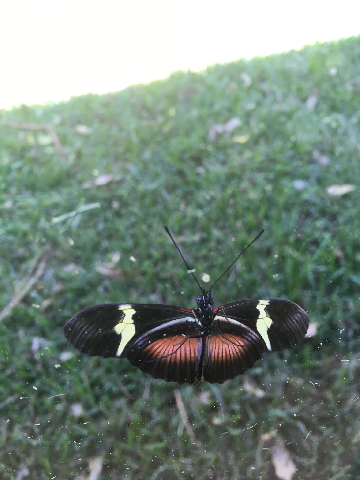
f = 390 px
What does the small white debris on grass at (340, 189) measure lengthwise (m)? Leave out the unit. 0.040
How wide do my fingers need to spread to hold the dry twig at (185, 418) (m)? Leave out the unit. 0.007
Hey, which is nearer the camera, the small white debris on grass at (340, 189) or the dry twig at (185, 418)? dry twig
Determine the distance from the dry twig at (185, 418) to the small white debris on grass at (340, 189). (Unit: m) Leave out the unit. 0.363
